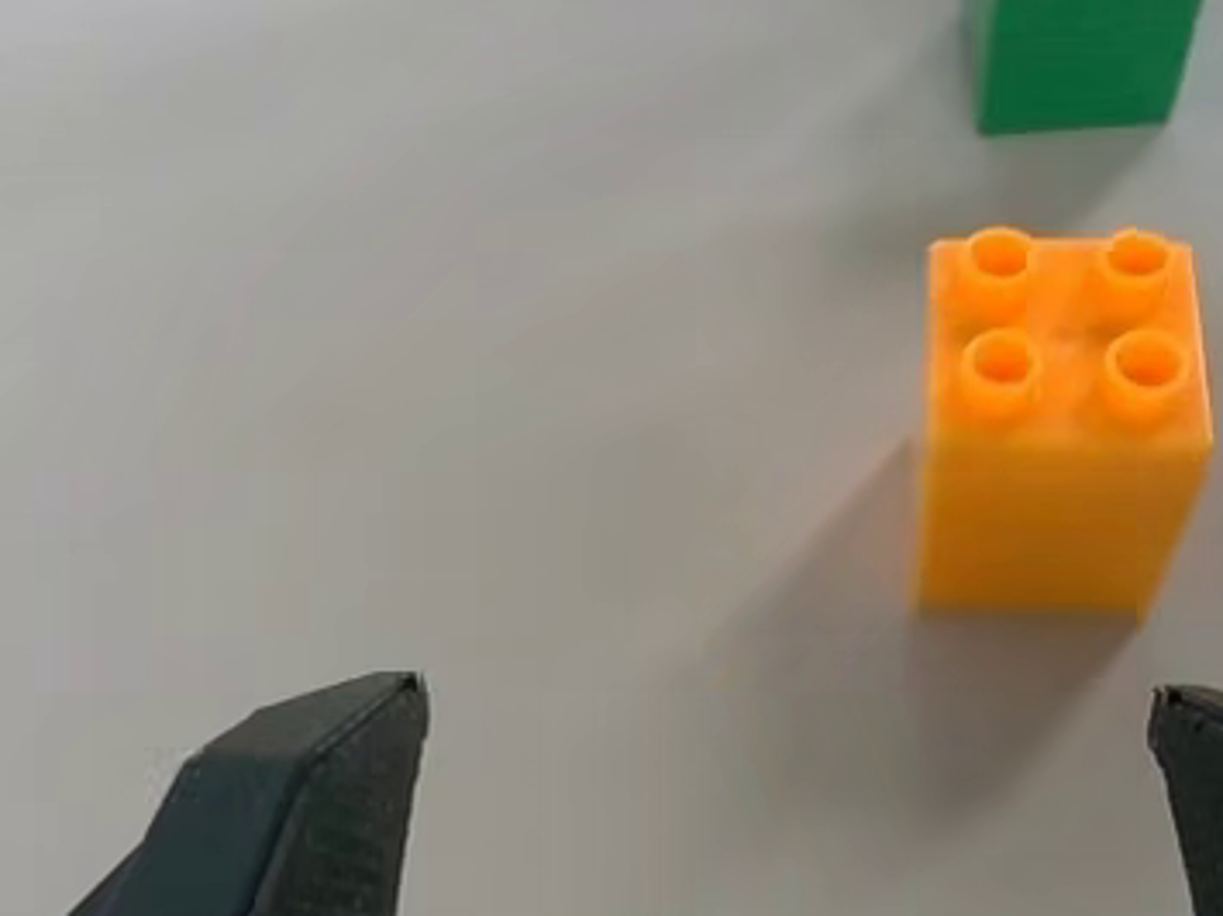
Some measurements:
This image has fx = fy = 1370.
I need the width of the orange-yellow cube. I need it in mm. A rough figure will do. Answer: 32 mm
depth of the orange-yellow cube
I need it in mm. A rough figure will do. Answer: 161 mm
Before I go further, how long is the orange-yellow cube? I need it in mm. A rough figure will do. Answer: 47 mm
